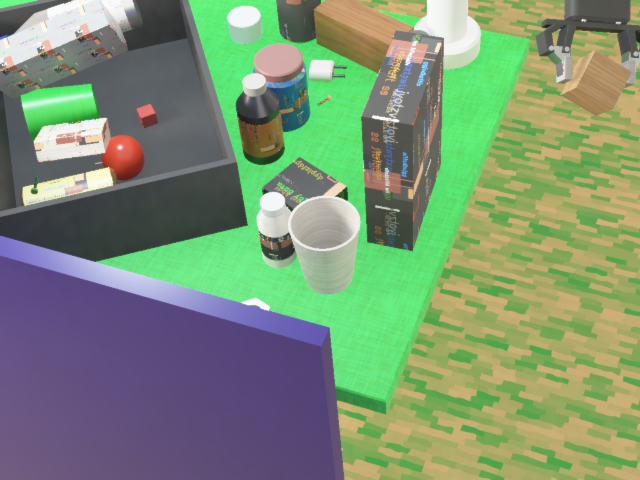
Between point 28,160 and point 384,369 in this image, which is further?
point 28,160

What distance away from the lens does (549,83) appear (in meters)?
2.610

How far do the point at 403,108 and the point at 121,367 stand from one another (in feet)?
1.433

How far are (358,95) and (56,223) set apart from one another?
1.581ft

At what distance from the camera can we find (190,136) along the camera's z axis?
1.581 metres

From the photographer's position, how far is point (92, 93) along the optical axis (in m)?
1.558

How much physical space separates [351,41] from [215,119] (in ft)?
0.918

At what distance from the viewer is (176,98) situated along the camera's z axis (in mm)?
1633

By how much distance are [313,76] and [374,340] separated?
45.8 cm

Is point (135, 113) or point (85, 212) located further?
point (135, 113)

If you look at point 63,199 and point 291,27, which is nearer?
point 63,199

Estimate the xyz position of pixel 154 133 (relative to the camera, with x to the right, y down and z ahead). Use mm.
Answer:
(-232, -149, 1590)

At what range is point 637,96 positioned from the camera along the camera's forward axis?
8.416ft

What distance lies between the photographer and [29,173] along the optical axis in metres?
1.555

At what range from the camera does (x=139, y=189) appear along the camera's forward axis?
1.374 m

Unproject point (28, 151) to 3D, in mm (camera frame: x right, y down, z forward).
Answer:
(-407, -124, 1583)

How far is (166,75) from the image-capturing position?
166.6 cm
